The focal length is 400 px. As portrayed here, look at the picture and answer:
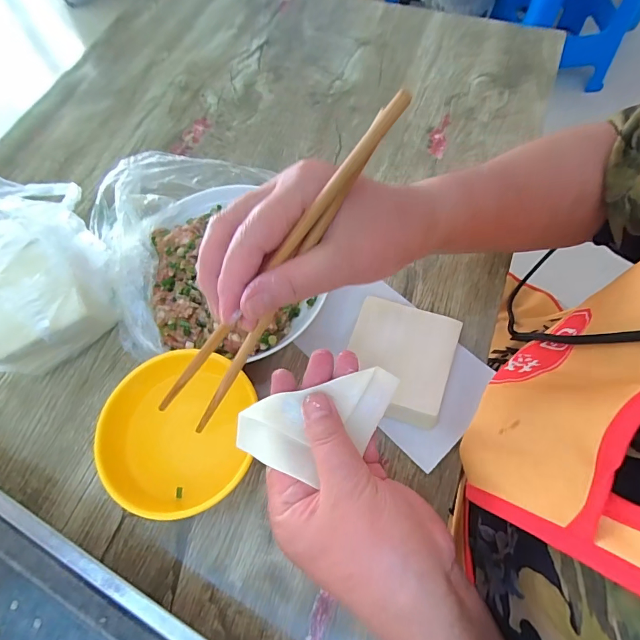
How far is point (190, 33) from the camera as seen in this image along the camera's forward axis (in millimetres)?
535

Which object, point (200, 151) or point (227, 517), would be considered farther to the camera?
point (200, 151)

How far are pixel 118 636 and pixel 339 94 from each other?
1.812 feet

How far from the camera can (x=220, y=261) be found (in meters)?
0.219

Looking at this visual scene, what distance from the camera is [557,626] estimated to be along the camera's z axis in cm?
17.0

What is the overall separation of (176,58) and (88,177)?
0.684ft

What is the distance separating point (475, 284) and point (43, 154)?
49.4cm

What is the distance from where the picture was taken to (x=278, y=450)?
0.227 meters

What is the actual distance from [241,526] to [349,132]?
40.9cm

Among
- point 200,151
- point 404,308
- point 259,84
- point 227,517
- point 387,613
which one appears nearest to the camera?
point 387,613

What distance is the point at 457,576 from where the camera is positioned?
8.08 inches

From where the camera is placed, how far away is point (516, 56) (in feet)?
1.642

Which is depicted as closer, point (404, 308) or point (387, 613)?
point (387, 613)

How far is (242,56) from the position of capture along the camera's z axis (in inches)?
20.34

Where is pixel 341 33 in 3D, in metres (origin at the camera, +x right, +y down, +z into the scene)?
(0.029, -0.375, 0.526)

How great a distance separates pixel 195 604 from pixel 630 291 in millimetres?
343

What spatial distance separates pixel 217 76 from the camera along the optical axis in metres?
0.505

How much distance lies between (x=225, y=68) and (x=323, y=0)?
6.87 inches

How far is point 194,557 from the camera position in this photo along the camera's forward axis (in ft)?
0.953

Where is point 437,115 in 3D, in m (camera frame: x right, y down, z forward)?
(0.134, -0.234, 0.460)

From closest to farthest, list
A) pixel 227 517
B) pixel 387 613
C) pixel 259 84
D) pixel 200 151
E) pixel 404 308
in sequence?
pixel 387 613
pixel 227 517
pixel 404 308
pixel 200 151
pixel 259 84

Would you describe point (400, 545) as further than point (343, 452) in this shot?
No

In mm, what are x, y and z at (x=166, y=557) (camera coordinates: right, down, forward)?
(-112, 173, 293)
